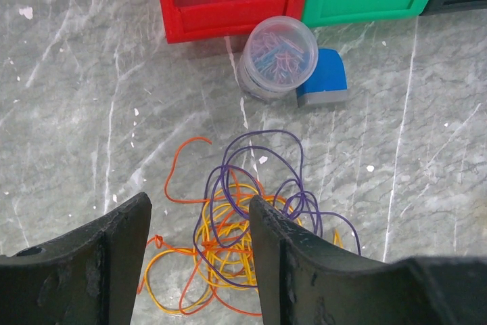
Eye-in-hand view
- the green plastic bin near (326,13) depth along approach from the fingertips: 19 centimetres
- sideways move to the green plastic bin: 11 centimetres right
